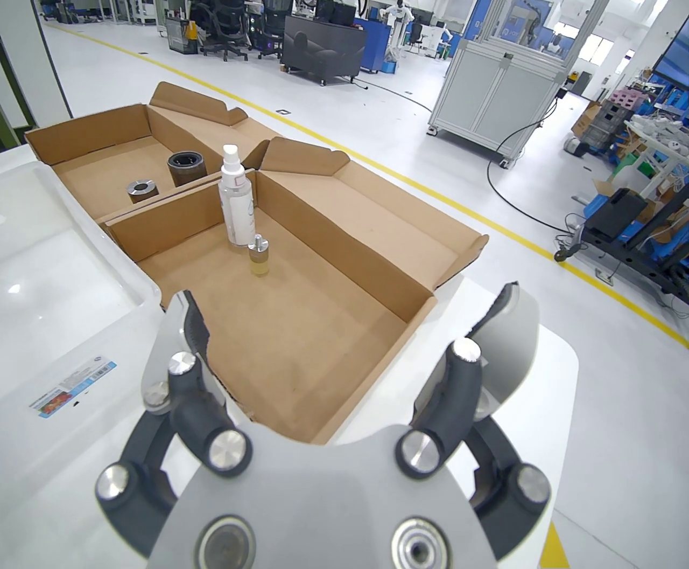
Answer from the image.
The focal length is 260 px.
How much further away from here is pixel (279, 372) than pixel (327, 549)?
a) 0.23 m b) 0.15 m c) 0.10 m d) 0.35 m
=> a
How much distance separates the camera from pixel (425, 50)?
a) 12.57 m b) 6.03 m
=> b
What is the distance between the camera and pixel (431, 185)?
a) 4.20 m b) 1.93 m c) 9.13 m
=> b
Determine whether pixel (427, 144) is positioned at a distance of less than 5 m from the camera.
a) Yes b) No
=> a
how far apart pixel (425, 50) and pixel (123, 43)
a) 1.47 m b) 13.12 m c) 6.32 m d) 3.05 m
=> c
How far is pixel (279, 372) from pixel (431, 185)?
a) 0.93 m b) 1.99 m
=> b
Estimate, in the real 3D scene, the distance from pixel (427, 144) to pixel (327, 549).
a) 12.05 m b) 2.92 m c) 5.93 m
=> b
Tell me if pixel (123, 43) is nearer to the camera than 2 m.
a) No b) Yes
=> a
